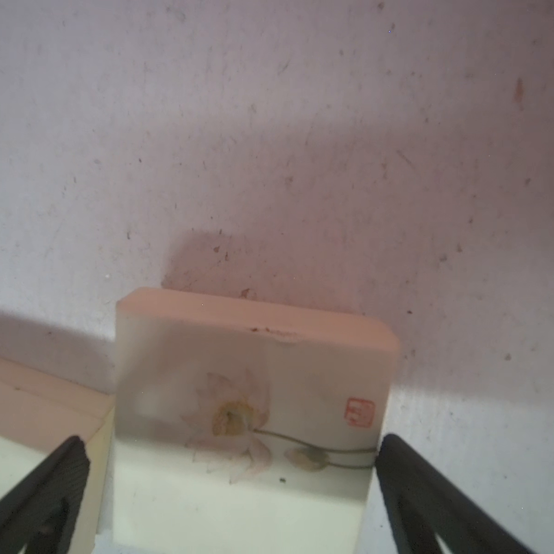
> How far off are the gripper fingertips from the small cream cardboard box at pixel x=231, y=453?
0.3 centimetres, roughly.
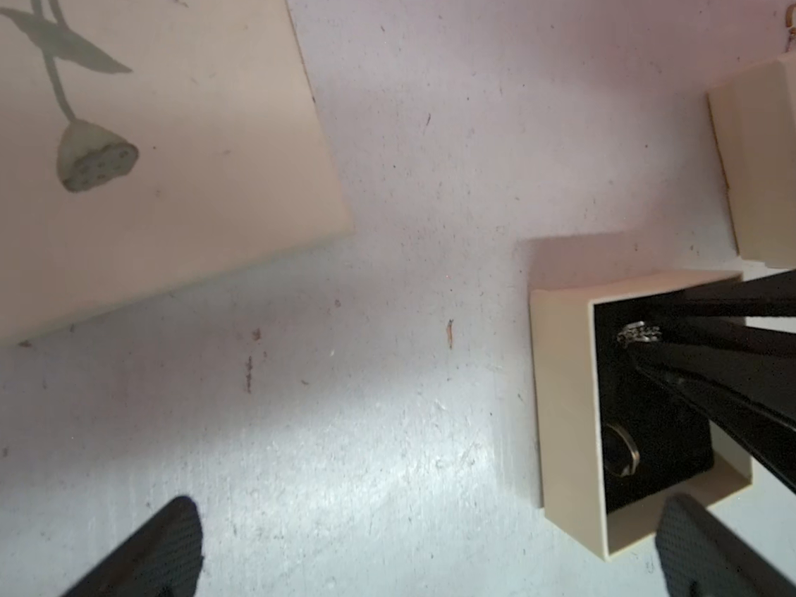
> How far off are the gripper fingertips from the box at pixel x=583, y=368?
9.1 centimetres, roughly.
